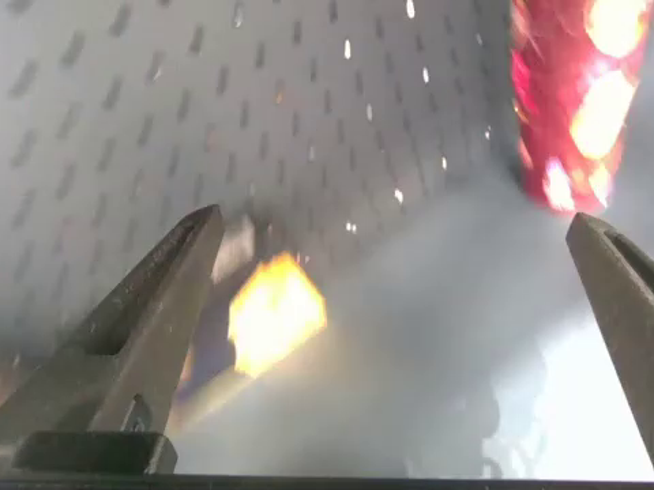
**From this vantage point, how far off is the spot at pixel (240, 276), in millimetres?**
292 millimetres.

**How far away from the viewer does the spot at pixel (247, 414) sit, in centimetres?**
33.5 centimetres from the camera.

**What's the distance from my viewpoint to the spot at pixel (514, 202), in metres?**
It's roughly 0.367 metres from the lens.

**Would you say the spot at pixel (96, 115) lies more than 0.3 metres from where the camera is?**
no

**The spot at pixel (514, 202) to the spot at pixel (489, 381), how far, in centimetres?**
Roughly 15.8 centimetres.

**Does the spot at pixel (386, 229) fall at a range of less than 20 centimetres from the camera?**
no

